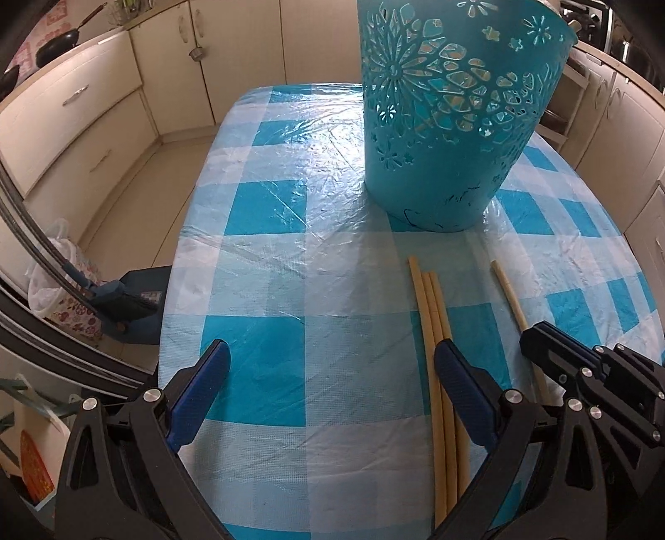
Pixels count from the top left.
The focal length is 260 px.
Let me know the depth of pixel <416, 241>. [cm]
It's roughly 15.8 centimetres from the lens.
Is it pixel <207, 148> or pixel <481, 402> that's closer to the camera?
Pixel <481, 402> is nearer the lens.
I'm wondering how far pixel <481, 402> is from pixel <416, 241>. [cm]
About 11.2 centimetres apart.
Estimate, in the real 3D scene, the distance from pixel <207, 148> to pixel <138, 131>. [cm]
approx 40.5 centimetres
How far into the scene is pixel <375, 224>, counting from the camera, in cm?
Its depth is about 16.6 centimetres.
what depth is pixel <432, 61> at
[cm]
The camera is 7.4 centimetres from pixel <432, 61>.
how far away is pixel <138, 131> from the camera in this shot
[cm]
Looks like 83.8 centimetres.
